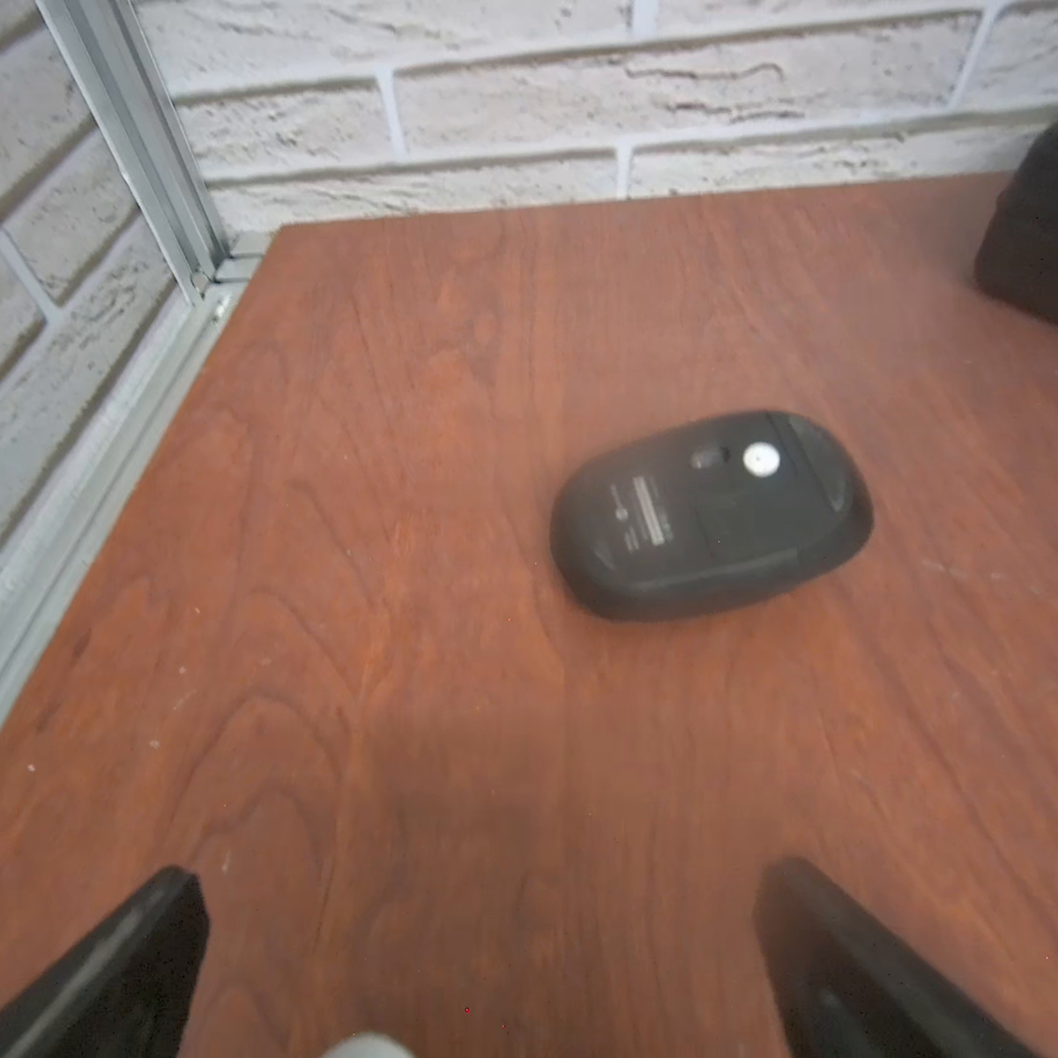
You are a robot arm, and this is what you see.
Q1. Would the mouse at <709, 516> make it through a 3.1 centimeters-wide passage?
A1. no

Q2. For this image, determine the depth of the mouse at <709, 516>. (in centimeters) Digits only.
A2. 18.2

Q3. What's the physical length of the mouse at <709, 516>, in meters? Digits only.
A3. 0.096

